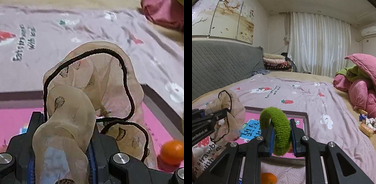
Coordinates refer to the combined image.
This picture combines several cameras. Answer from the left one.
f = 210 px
measured distance the tray at [14, 99] to pixel [143, 12] (millimetres): 915
spatial distance the small orange at [173, 152] to the sheer beige scrunchie at [85, 130] (millimetres): 210
the sheer beige scrunchie at [85, 130] z-depth (millimetres): 93
the small orange at [173, 152] z distance from camera (millimetres): 259
nearer of pixel [117, 60] and the tray at [14, 99]: pixel [117, 60]
